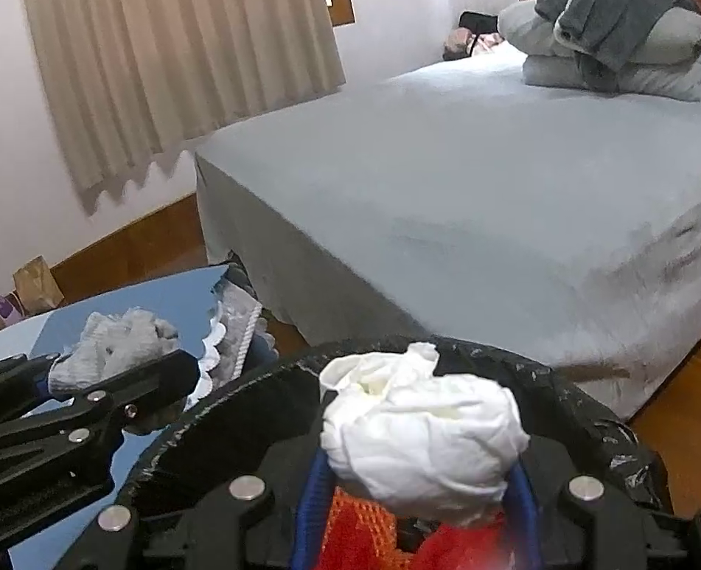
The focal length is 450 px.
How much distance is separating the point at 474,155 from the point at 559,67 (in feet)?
2.545

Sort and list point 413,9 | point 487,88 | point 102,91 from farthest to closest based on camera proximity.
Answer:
point 413,9 > point 102,91 > point 487,88

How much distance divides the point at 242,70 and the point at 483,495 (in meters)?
2.366

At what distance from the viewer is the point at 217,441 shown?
32.7cm

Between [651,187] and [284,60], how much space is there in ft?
6.799

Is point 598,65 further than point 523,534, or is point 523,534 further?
point 598,65

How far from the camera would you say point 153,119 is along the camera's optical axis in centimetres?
196.5

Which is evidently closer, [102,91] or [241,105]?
[102,91]

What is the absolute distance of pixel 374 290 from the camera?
582mm

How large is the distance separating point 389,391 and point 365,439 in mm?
14

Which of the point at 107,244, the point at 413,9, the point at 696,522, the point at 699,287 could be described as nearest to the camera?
the point at 696,522

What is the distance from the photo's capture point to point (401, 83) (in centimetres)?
175.0

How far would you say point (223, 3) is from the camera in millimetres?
1885

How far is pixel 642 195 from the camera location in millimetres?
553

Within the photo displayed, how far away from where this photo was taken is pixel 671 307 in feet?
1.869

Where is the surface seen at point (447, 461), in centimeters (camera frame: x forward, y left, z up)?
(8.8, -2.0, -3.7)

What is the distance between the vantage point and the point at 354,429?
0.099 meters

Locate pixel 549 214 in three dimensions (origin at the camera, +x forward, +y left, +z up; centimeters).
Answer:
(54.9, -26.0, 9.4)

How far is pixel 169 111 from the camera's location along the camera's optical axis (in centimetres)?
201.8

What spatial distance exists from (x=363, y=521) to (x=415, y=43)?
2847 millimetres

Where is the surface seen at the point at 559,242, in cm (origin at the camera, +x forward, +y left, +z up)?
(48.9, -24.3, 5.2)

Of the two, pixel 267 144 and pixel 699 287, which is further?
pixel 267 144

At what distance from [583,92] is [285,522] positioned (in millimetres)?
1436
